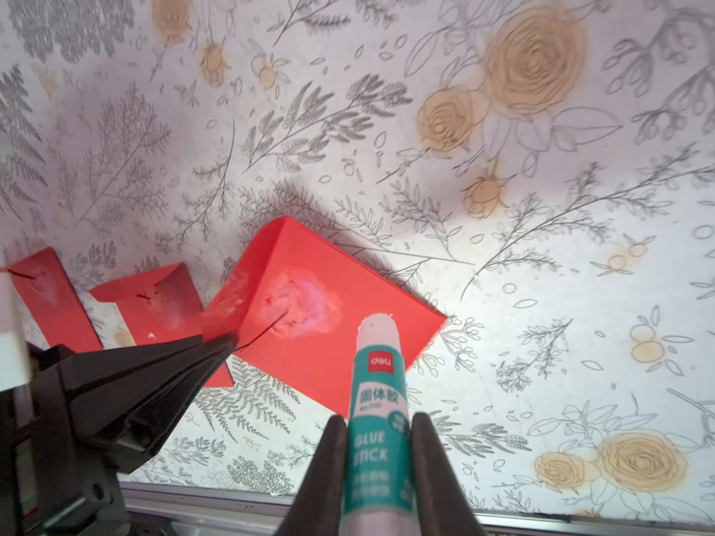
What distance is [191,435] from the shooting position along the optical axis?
33.7cm

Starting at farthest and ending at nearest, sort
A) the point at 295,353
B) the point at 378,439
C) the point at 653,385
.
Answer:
the point at 295,353 → the point at 653,385 → the point at 378,439

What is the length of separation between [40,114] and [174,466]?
35.7cm

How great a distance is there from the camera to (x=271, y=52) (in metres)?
0.171

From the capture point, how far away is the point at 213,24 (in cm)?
17.9

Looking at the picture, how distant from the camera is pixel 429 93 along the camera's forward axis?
14.5 cm

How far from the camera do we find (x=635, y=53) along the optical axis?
111mm

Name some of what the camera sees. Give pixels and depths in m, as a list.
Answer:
- glue stick (377, 394): 0.093 m

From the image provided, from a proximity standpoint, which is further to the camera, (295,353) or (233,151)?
(295,353)

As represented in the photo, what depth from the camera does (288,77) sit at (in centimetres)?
17.1

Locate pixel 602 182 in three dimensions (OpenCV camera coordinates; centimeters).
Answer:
(11.1, -3.6, 12.8)

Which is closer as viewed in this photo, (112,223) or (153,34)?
(153,34)

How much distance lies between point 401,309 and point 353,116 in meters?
0.107

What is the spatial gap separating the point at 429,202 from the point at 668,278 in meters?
0.115

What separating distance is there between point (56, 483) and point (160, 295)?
0.152 m

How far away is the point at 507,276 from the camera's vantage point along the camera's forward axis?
0.514ft

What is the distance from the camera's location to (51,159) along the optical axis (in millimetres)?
279

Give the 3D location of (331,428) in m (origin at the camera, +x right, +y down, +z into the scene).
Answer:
(-0.007, 0.043, 0.087)
